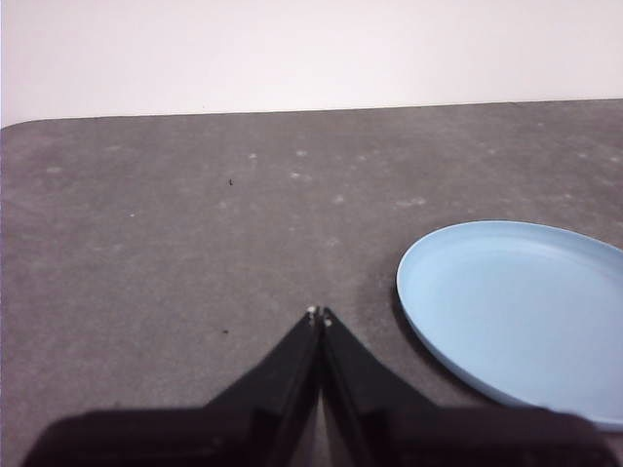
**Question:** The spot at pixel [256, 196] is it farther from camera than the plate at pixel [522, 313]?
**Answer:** Yes.

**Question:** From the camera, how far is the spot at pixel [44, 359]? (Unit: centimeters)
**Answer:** Approximately 28.5 cm.

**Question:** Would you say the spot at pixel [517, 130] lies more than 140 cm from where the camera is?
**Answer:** No.

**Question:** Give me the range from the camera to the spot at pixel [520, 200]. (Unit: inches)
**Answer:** Approximately 19.1 in.

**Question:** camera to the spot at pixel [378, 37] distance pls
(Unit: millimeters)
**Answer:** Approximately 734 mm.

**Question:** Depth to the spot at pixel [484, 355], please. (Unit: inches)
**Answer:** Approximately 11.2 in.

